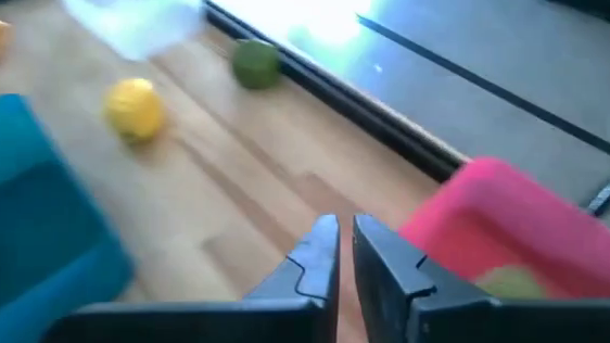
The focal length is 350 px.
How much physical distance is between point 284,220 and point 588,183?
1.524 metres

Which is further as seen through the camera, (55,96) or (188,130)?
(55,96)

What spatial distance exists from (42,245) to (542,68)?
2.126 m

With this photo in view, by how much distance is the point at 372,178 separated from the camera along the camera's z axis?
306 mm

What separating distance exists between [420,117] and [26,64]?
56.02 inches

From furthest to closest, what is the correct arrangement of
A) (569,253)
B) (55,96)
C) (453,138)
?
1. (453,138)
2. (55,96)
3. (569,253)

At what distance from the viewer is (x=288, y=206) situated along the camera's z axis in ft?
0.958

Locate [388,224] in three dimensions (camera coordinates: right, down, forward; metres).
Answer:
(0.066, 0.042, 0.279)

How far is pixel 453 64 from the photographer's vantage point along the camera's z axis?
178.7 cm

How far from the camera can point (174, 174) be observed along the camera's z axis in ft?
1.038

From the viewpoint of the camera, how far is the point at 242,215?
11.36 inches

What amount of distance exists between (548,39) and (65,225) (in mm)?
2376

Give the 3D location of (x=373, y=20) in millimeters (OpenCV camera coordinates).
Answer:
(413, -904, 2068)

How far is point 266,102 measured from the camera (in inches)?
14.52

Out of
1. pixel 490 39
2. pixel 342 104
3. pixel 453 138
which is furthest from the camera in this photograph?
pixel 490 39

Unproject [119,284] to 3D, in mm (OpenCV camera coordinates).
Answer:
(-124, 76, 241)

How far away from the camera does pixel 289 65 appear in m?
0.379

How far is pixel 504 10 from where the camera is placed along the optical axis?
6.843 ft

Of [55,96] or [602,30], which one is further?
[602,30]

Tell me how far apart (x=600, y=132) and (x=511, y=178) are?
1703mm

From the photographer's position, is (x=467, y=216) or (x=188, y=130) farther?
(x=188, y=130)

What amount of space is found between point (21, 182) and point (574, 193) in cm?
160.8

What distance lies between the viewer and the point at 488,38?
75.29 inches
